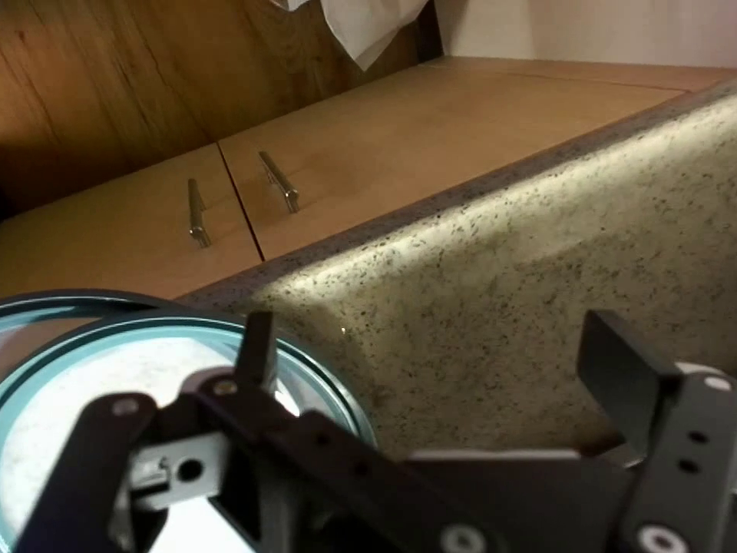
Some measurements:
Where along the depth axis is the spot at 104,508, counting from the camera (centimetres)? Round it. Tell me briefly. About 8 centimetres.
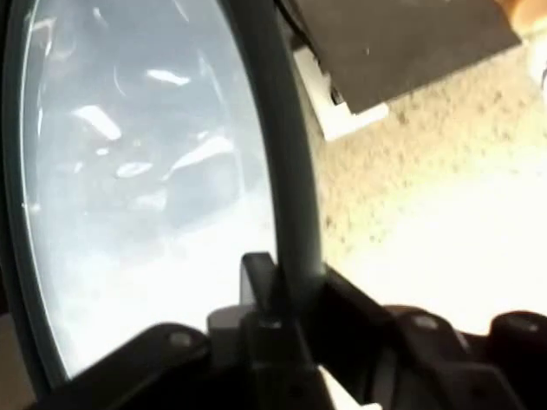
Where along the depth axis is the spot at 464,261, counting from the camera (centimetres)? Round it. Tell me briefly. About 64 centimetres.
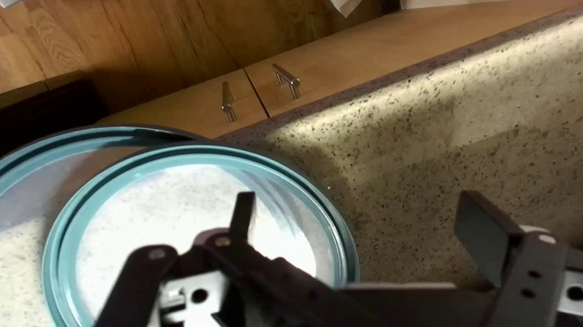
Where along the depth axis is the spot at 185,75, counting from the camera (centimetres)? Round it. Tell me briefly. About 108 centimetres.
